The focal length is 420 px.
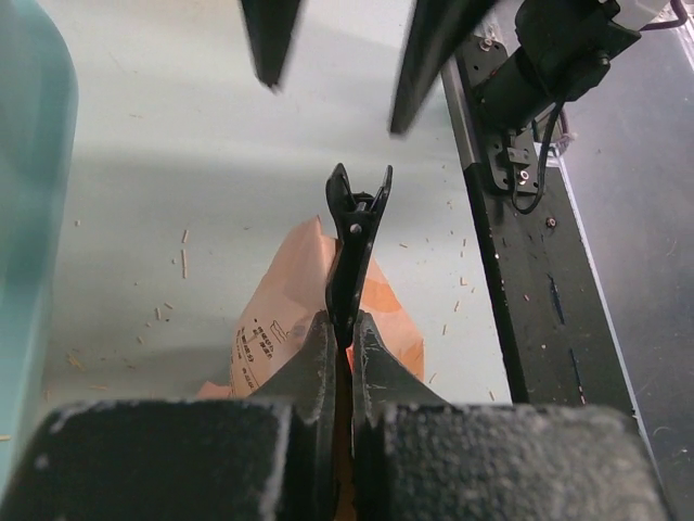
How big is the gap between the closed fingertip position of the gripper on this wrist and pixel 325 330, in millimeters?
26

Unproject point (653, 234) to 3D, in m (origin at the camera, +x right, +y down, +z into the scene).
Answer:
(0.355, -0.034, 0.492)

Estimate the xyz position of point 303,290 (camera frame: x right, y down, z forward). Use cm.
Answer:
(-1.8, 1.0, 15.8)

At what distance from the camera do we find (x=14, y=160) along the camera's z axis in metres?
0.175

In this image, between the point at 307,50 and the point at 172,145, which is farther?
the point at 307,50

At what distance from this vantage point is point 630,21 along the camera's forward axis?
12.38 inches

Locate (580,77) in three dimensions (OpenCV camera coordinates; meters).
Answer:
(0.189, -0.153, 0.345)

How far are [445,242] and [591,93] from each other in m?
0.344

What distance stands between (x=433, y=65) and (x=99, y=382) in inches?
9.67

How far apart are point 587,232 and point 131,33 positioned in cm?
46.6

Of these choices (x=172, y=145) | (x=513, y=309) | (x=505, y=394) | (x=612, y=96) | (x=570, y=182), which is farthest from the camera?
(x=612, y=96)

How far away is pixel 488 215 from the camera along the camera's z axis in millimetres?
408

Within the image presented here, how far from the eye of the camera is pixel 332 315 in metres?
0.136

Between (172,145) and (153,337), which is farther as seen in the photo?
(172,145)

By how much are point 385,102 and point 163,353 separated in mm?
297

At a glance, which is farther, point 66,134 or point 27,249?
point 66,134

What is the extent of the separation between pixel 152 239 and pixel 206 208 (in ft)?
0.141

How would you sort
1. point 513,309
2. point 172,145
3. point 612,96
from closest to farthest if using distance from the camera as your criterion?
1. point 172,145
2. point 513,309
3. point 612,96

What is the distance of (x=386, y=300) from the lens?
0.195 meters

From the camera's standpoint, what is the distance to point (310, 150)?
0.357 metres

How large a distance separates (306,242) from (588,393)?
0.337 metres

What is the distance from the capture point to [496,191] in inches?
16.35

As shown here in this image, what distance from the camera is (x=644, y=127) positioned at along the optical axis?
1.853ft

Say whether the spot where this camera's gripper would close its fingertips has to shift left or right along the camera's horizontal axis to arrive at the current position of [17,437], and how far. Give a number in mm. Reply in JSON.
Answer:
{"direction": "left", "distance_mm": 120}

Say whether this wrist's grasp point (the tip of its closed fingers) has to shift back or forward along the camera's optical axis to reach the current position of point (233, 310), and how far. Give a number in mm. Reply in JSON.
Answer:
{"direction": "forward", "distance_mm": 140}

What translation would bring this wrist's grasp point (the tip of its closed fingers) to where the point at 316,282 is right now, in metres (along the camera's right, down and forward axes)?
(-0.011, -0.011, 0.002)

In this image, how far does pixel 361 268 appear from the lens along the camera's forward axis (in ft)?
0.475
